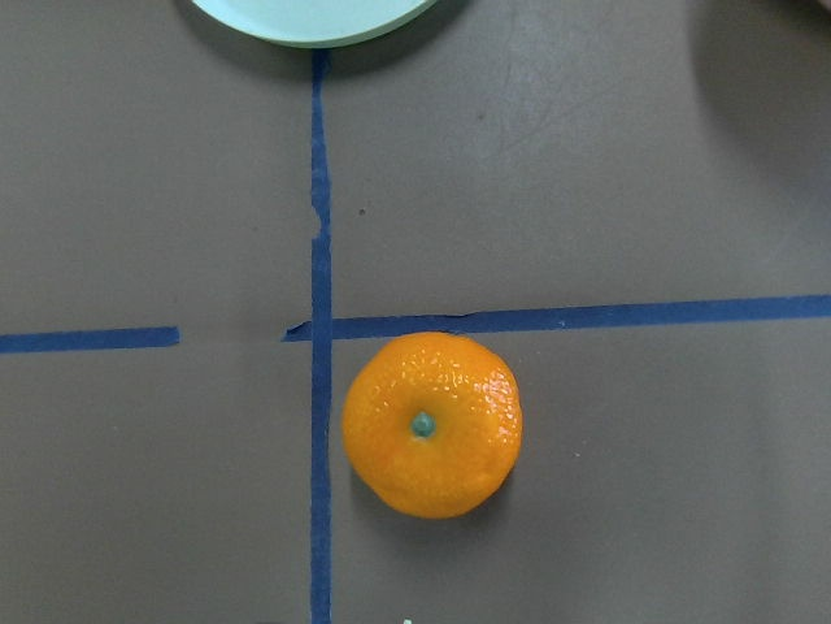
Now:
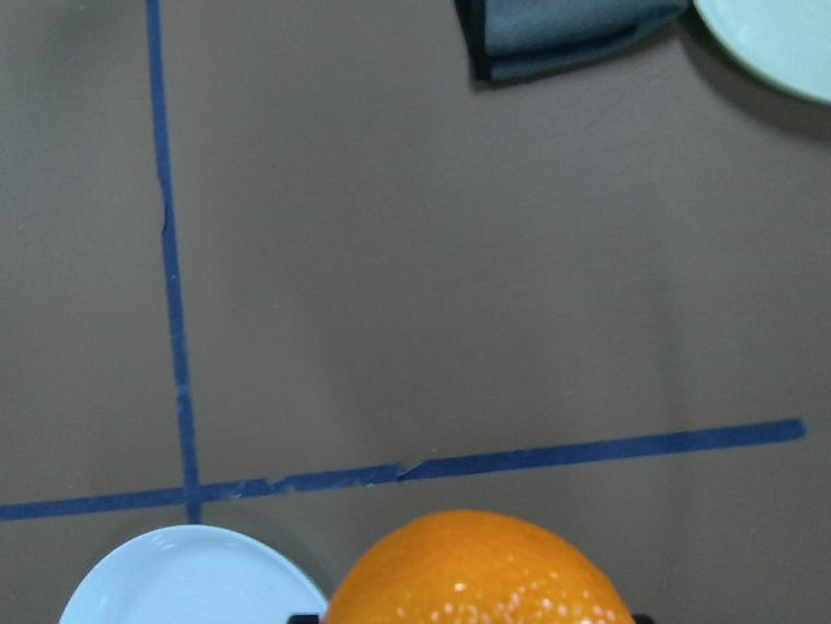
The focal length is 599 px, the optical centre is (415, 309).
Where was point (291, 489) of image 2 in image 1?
out of view
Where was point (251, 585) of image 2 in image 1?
out of view
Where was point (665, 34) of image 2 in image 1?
out of view
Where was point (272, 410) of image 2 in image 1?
out of view
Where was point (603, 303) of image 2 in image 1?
[13, 211]
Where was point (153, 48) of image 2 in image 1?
out of view
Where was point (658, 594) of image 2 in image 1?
out of view
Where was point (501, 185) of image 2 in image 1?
out of view
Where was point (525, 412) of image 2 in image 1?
out of view
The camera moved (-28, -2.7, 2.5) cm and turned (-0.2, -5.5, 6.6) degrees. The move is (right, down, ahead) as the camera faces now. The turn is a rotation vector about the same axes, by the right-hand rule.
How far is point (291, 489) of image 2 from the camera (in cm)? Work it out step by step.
Match in image 1: out of view, so can't triangulate
Depth ≈ 33.4 cm
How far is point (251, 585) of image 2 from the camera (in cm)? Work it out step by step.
Match in image 1: out of view, so can't triangulate
Depth ≈ 33.1 cm
